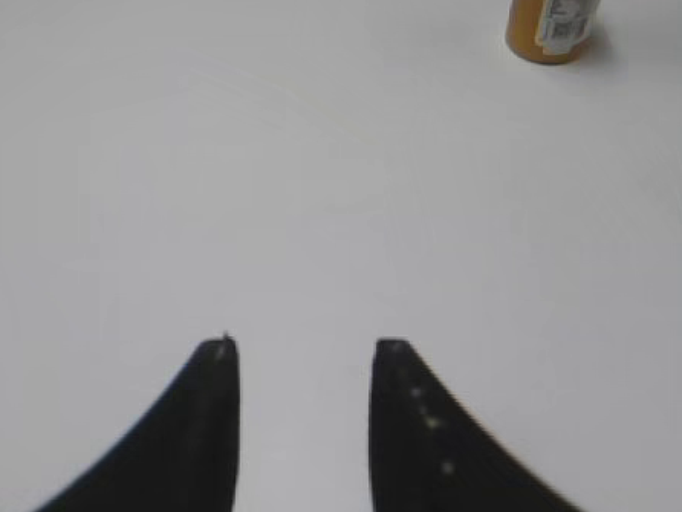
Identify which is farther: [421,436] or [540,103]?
[540,103]

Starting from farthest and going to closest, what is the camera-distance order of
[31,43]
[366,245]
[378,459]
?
[31,43] → [366,245] → [378,459]

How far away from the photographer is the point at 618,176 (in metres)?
0.452

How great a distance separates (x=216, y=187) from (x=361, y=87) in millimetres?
126

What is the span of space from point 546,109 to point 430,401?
0.423 m

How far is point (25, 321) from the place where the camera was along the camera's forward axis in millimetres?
408

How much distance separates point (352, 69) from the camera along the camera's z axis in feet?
1.706

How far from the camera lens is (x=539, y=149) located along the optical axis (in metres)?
0.468

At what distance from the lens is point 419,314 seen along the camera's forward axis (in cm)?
40.3

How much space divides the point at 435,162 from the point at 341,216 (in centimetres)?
7.0

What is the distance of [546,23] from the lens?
485mm

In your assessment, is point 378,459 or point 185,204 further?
point 185,204

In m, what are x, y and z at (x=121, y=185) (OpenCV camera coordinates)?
(-0.138, -0.044, 0.463)

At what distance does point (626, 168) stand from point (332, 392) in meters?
0.224

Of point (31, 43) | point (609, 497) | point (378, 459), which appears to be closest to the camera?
point (378, 459)

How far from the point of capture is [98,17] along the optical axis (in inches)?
22.44

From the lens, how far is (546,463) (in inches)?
14.00

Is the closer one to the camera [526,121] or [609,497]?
[609,497]

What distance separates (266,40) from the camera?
0.544 m

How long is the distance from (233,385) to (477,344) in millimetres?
297

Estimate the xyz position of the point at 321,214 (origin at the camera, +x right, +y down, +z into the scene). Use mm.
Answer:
(-11, -24, 444)

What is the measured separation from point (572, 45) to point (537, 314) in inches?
7.92

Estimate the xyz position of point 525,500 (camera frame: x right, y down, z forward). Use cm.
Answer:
(1.8, 2.4, 7.8)
